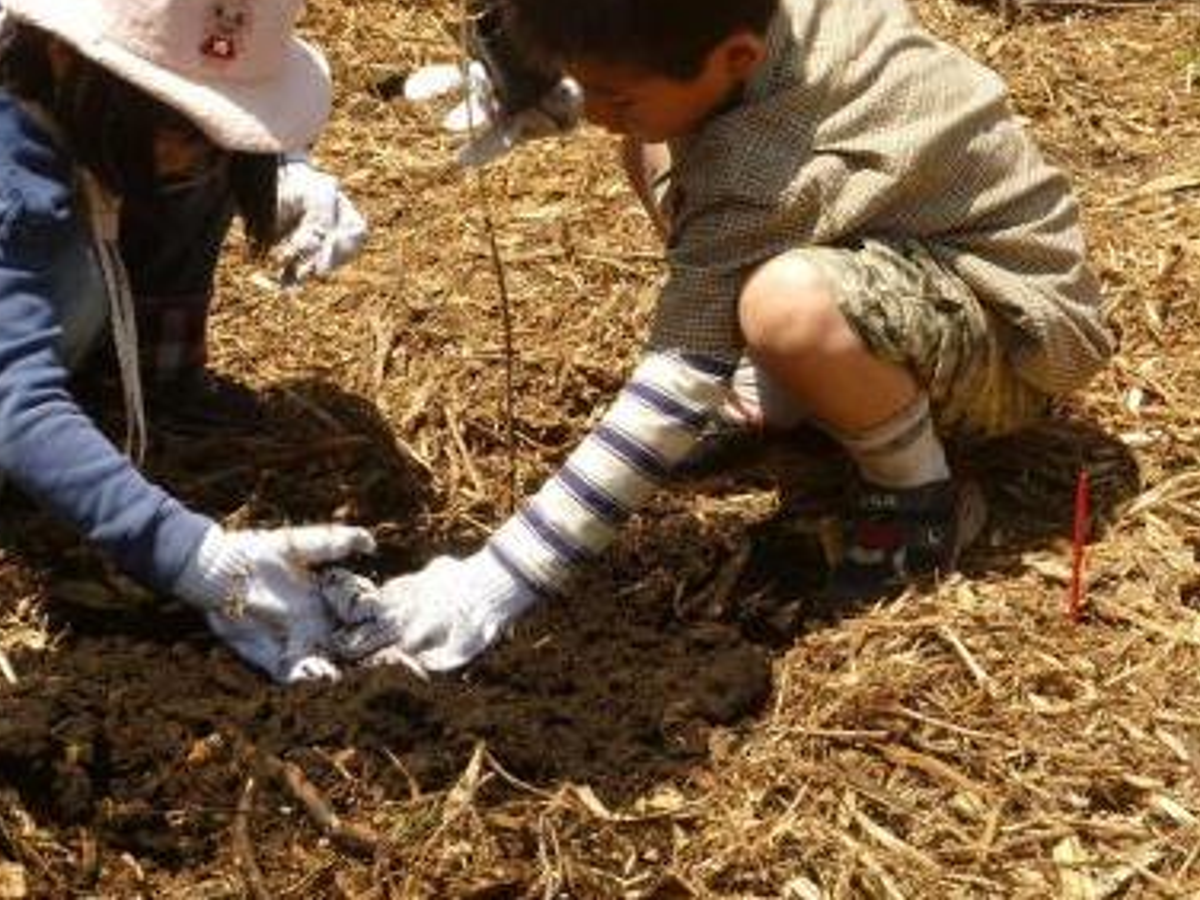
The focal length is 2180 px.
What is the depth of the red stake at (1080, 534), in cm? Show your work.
Edge pixels: (1083, 466), (1075, 621)
True size ≈ 20.4 cm
Size in the image = √((1083 − 1075)² + (621 − 466)²) = 155 px
Depth = focal length × true size ÷ size in the image = 2180 × 20.4 ÷ 155 = 286.9 cm
